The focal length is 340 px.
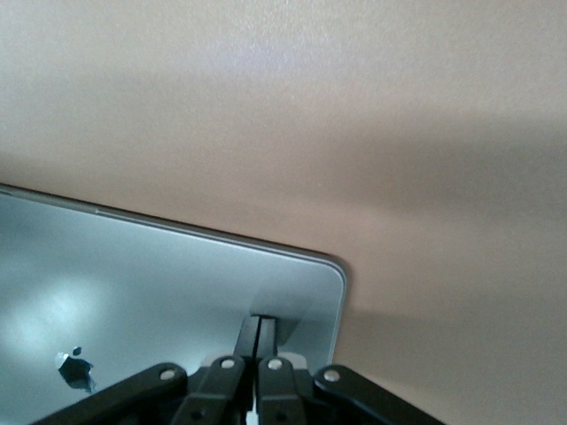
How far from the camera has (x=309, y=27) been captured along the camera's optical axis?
126 millimetres

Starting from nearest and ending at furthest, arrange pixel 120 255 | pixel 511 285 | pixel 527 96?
1. pixel 527 96
2. pixel 511 285
3. pixel 120 255

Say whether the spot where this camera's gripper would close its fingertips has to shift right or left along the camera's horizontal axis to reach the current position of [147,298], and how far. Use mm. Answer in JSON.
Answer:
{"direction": "left", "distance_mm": 62}

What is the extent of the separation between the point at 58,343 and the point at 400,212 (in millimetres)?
218

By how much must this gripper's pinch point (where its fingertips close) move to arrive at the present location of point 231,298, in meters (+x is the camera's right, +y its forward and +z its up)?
(-0.015, 0.002, 0.019)

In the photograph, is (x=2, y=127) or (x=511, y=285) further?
(x=2, y=127)

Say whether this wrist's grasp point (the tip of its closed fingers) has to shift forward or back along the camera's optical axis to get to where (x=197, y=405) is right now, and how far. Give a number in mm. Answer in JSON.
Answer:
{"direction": "back", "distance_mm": 75}

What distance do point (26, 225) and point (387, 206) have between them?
191 mm

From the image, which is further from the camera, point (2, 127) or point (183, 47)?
point (2, 127)

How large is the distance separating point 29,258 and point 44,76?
10.2cm

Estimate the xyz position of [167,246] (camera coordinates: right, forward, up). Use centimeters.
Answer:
(-5.7, 16.6, -1.6)

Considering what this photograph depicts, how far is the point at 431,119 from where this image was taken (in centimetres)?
12.6

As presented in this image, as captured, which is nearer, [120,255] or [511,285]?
[511,285]

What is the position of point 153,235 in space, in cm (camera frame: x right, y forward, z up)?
(-6.4, 16.6, -1.0)

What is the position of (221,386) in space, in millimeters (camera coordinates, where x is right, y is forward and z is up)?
(-19, 104, -53)

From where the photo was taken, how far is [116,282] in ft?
0.599

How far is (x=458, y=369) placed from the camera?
157 millimetres

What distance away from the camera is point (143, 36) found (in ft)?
0.470

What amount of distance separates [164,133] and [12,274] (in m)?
0.139

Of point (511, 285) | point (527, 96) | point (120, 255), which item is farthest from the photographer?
point (120, 255)

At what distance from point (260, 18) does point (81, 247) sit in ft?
0.475

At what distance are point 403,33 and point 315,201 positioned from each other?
7.1cm

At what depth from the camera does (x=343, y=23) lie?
123 millimetres

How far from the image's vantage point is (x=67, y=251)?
0.184 metres

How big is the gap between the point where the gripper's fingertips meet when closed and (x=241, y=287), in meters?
0.027

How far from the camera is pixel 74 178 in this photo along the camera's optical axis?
6.96 inches

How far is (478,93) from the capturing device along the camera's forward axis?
0.120 metres
